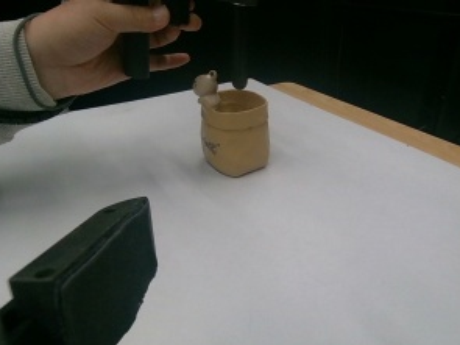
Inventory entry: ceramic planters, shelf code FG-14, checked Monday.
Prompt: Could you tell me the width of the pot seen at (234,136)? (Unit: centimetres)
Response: Around 7.2 cm

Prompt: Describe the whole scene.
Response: A small tan container with a little figure on its rim stands on a white surface. A person's hand reaches in at the upper left holding something dark, and dark gripper parts show in the foreground and at the top. The background is mostly black, with a strip of wood-coloured edge on the right.

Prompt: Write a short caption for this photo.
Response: Small tan pot on a white surface

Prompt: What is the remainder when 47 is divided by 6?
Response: 5

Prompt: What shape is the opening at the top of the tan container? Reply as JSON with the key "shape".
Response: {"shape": "round"}

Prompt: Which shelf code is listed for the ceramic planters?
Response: FG-14

